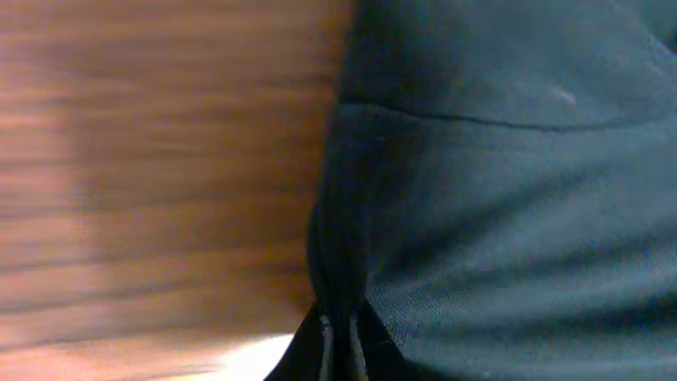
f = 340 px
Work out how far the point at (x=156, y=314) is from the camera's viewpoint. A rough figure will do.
It's roughly 9 centimeters from the lens.
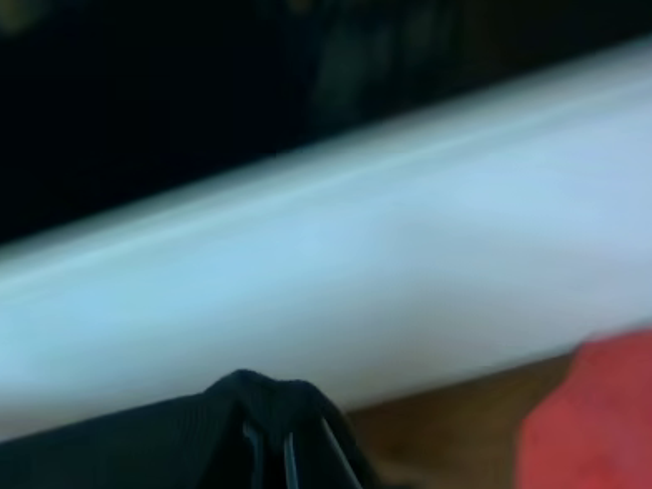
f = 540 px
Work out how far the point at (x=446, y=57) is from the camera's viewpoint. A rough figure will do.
It's roughly 66 centimeters from the lens.
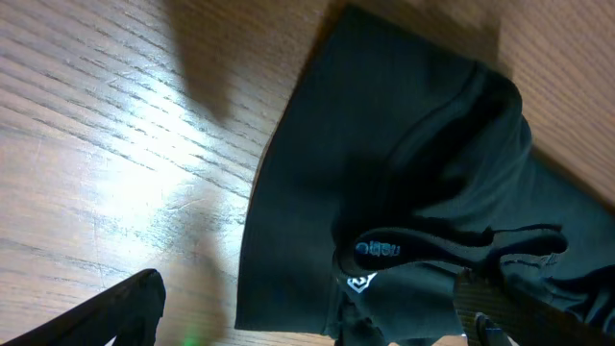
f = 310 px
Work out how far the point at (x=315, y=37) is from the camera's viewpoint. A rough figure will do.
It's roughly 13 centimeters from the lens.
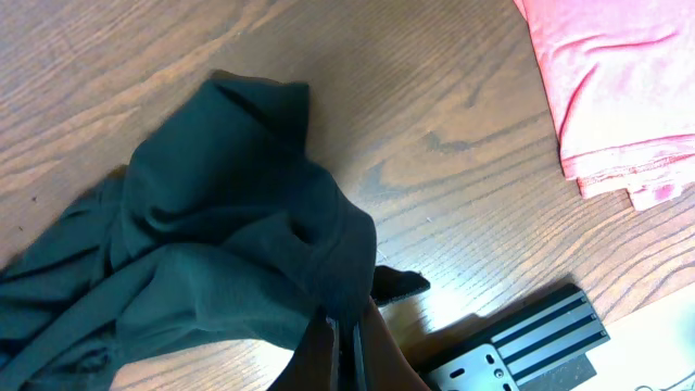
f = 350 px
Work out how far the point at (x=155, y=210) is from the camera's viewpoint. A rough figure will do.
It's roughly 36 centimeters from the lens.
